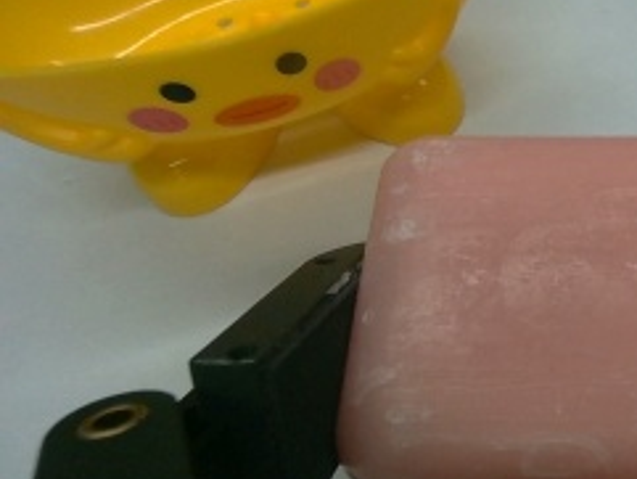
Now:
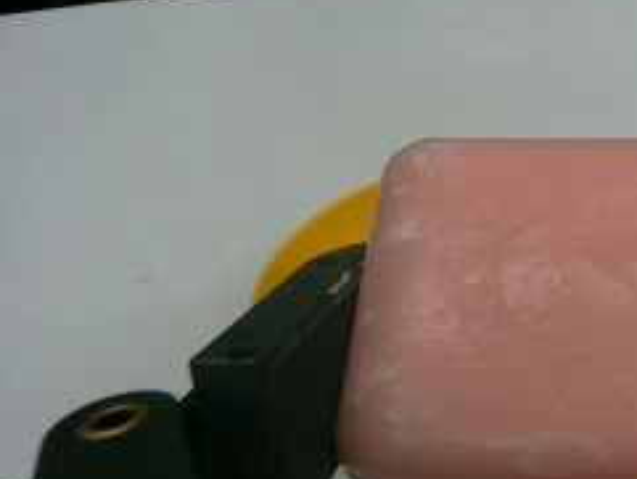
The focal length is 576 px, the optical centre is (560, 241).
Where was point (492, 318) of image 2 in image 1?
moved
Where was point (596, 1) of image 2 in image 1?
out of view
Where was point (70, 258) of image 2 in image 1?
out of view
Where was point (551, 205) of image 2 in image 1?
moved
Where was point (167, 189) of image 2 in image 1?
out of view
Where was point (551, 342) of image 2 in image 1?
moved
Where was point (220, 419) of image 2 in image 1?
on the gripper
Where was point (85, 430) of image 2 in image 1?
on the gripper
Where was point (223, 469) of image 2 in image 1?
on the gripper
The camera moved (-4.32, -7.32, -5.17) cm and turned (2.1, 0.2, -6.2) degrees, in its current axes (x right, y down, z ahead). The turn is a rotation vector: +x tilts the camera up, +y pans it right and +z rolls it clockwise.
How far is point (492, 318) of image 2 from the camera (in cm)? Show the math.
In image 1: it moved, so can't triangulate
Depth by eye ≈ 7.2 cm
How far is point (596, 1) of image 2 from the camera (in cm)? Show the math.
In image 1: out of view, so can't triangulate
Depth by eye ≈ 32.2 cm
